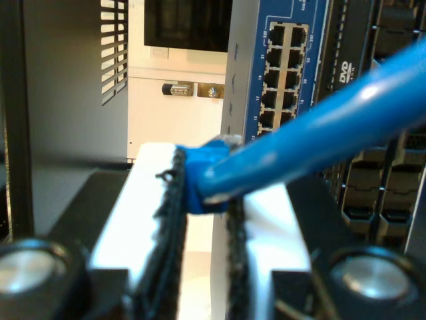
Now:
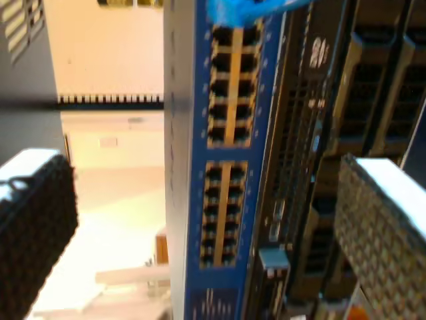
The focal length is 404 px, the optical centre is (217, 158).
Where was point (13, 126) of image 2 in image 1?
[96, 154]
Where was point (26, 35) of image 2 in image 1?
[113, 87]
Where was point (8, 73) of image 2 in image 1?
[99, 110]
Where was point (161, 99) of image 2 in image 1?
hidden
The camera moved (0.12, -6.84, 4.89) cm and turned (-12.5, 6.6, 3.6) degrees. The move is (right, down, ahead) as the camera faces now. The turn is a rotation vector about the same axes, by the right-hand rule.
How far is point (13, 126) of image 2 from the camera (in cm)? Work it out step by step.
Same point in image 1: (96, 154)
Lens distortion: small
With the camera's turn undone = (96, 154) rotated by (12.5, -6.6, -3.6) degrees = (36, 72)
Disparity in y = 72 - 126 = -54 px
Pixels from centre = 72 - 158 = -86 px
Depth = (focal length · move down - pixels from centre · move ahead) / disparity = (404 · (-6.84) - (-86) · 4.89) / (-54) = (-2763.36 - (-420.54)) / (-54) = -2342.82 / (-54) = 43.4 cm
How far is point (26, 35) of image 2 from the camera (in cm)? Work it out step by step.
Same point in image 1: (113, 87)
Lens distortion: small
With the camera's turn undone = (113, 87) rotated by (12.5, -6.6, -3.6) degrees = (45, -5)
Disparity in y = -5 - 35 = -40 px
Pixels from centre = -5 - 158 = -163 px
Depth = (focal length · move down - pixels from centre · move ahead) / disparity = (404 · (-6.84) - (-163) · 4.89) / (-40) = (-2763.36 - (-797.07)) / (-40) = -1966.29 / (-40) = 49.2 cm
